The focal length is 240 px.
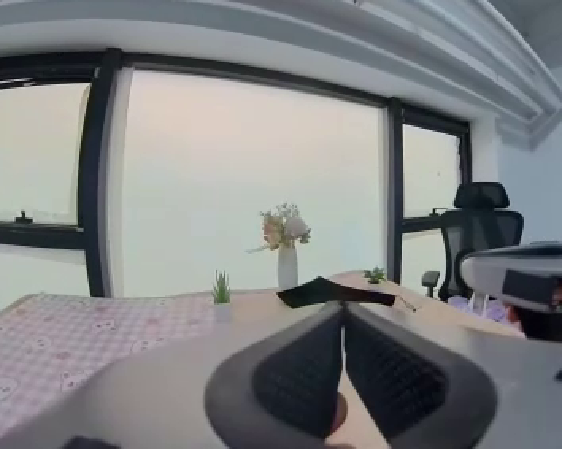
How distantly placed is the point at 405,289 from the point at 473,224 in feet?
2.657

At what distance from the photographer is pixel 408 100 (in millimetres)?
1354

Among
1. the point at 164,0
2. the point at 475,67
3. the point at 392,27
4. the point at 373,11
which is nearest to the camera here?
the point at 164,0

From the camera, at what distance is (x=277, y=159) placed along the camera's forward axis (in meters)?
1.308

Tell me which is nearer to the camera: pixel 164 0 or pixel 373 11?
pixel 164 0

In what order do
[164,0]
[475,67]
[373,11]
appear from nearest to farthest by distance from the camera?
[164,0], [373,11], [475,67]

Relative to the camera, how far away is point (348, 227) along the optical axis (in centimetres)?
146.8

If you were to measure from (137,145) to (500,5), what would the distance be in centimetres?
350.8

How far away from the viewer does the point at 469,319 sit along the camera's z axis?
0.546 meters

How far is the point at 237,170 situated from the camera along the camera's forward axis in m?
1.266

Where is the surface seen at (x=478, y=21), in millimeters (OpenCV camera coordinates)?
(960, -1032, 671)

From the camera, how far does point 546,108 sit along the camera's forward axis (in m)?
1.294

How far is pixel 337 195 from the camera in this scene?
142.5cm

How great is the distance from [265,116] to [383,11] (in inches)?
32.72

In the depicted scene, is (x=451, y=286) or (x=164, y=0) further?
(x=451, y=286)

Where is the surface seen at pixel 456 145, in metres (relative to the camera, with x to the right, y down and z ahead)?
(1.496, -0.662, 1.620)

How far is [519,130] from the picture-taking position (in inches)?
60.40

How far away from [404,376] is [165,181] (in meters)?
1.305

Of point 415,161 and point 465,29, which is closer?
point 465,29

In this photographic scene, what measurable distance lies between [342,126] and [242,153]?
0.643 meters

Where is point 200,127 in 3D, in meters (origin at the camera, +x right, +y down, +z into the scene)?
(-0.431, -0.484, 1.190)

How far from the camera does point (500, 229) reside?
3.488ft

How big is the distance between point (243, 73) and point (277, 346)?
135.5cm
